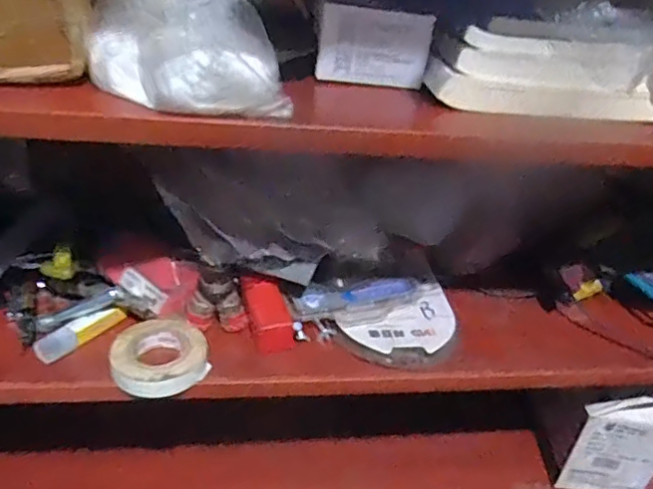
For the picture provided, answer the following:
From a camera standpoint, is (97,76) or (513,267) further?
(513,267)

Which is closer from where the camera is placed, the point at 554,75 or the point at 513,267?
the point at 554,75

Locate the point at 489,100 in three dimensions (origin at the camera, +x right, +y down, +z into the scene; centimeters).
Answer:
(12.9, -11.4, 45.0)

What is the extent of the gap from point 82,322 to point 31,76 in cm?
23.7

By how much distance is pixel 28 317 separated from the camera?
0.526 meters

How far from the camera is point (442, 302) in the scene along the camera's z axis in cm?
61.3

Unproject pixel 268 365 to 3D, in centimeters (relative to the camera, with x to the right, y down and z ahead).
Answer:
(-5.4, 11.3, 53.0)

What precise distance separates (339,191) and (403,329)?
155mm

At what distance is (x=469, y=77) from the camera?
0.441 meters

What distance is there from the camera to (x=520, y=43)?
44.4 cm

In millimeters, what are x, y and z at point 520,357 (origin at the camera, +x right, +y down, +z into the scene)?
(198, 115, 570)

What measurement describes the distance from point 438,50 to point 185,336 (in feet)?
1.093

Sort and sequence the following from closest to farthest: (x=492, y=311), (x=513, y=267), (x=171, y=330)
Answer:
(x=171, y=330) < (x=492, y=311) < (x=513, y=267)

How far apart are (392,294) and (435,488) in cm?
28.5

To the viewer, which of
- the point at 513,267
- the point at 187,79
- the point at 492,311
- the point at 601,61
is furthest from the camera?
the point at 513,267

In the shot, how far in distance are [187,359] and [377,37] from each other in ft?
1.027

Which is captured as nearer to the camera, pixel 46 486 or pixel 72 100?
pixel 72 100

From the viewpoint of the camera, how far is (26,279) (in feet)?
1.907

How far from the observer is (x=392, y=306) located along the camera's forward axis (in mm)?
594

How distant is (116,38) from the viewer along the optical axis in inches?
15.31

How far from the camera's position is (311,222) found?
1.873 feet

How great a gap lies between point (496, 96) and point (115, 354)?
384 millimetres

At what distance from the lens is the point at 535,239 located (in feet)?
2.282
